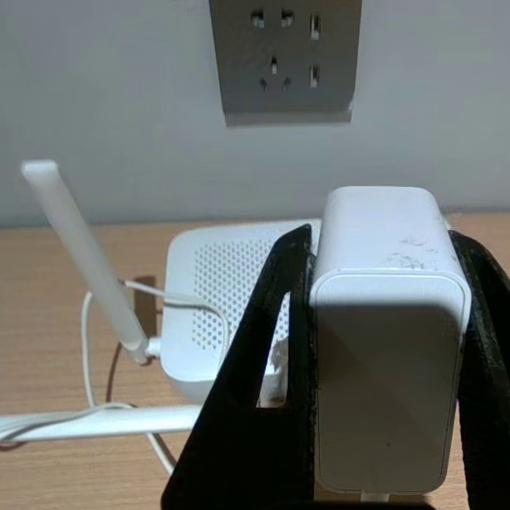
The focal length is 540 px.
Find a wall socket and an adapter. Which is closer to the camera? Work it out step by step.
Wall socket: at (286, 46), depth ≈ 30.8 cm
Adapter: at (389, 331), depth ≈ 9.0 cm
Comparison: 9.0 < 30.8
Answer: adapter
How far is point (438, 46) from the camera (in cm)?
32.4
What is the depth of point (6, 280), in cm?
37.6
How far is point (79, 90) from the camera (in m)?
0.32
